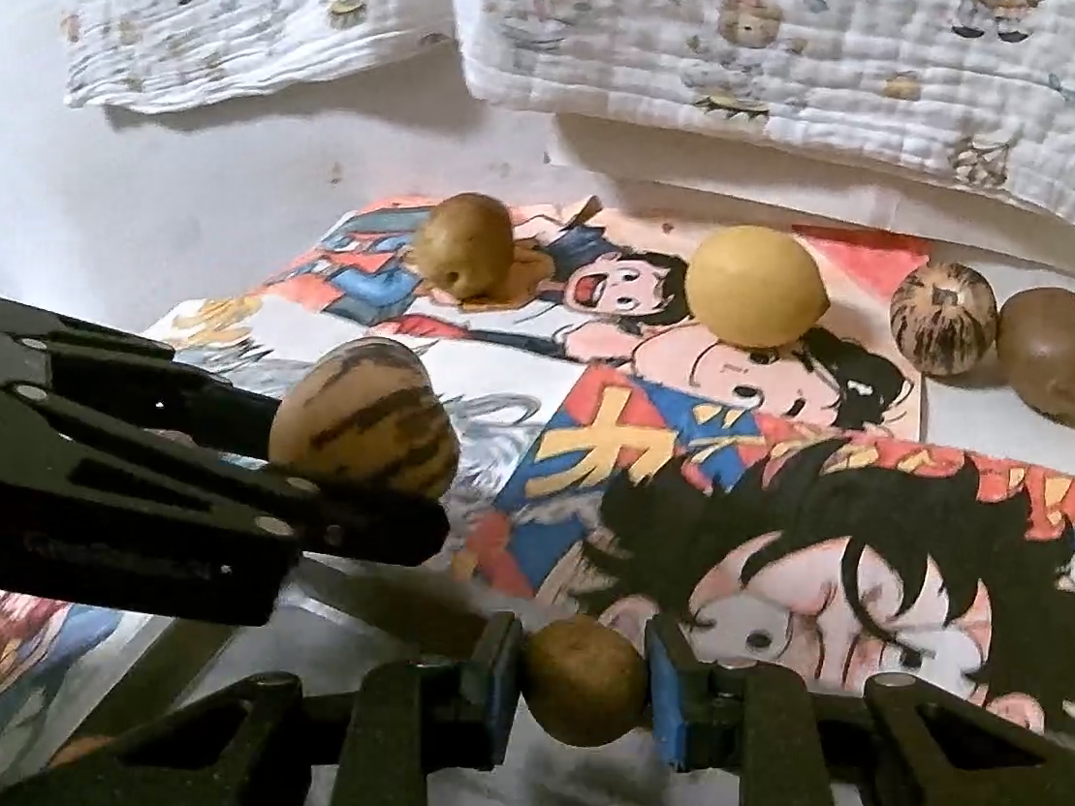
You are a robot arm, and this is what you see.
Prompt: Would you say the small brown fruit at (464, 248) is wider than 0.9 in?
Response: Yep

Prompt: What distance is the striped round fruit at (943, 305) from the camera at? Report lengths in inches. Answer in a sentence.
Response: The estimated depth of the striped round fruit at (943, 305) from the camera is 10.8 in.

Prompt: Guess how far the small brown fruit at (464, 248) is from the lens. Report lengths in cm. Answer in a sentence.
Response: The small brown fruit at (464, 248) has a depth from the camera of 34.7 cm.

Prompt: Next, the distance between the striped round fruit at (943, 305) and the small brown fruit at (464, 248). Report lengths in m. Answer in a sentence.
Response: The straight-line distance between the striped round fruit at (943, 305) and the small brown fruit at (464, 248) is 0.226 m.

